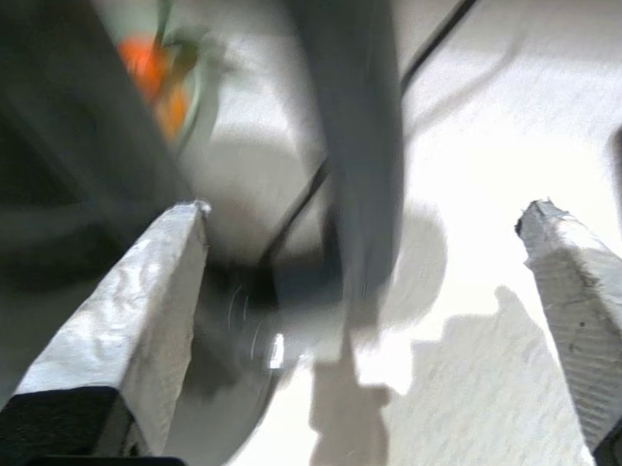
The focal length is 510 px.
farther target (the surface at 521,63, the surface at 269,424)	The surface at 521,63
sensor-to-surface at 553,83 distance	0.36 metres
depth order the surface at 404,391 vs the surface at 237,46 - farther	The surface at 237,46
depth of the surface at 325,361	0.26 metres
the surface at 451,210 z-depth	0.30 metres
